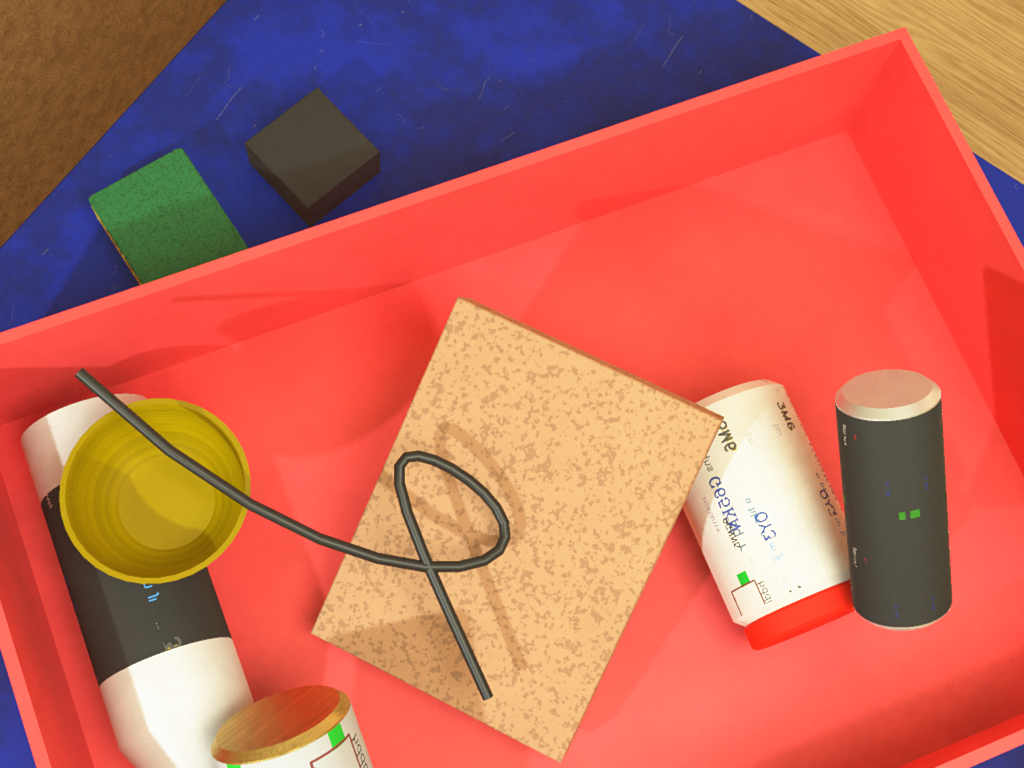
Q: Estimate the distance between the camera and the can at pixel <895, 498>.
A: I'd say 764mm.
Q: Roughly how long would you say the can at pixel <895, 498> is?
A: Probably 140mm.
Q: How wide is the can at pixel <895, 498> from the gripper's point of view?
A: It's about 51mm across.
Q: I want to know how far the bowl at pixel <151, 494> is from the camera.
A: That's 823mm.
